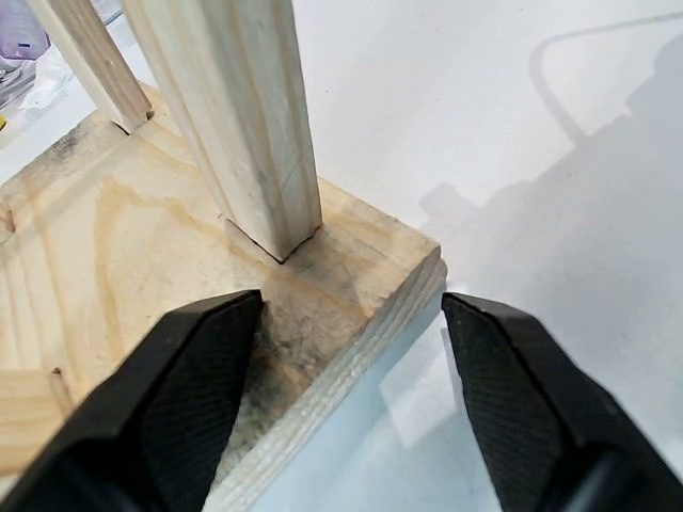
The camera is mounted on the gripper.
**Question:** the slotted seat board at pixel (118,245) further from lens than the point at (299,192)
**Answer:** yes

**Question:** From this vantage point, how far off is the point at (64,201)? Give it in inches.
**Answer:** approx. 6.0in

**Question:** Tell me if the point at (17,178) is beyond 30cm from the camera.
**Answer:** no

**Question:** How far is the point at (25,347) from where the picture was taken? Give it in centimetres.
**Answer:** approx. 11.8cm

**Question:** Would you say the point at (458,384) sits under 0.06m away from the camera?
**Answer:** no

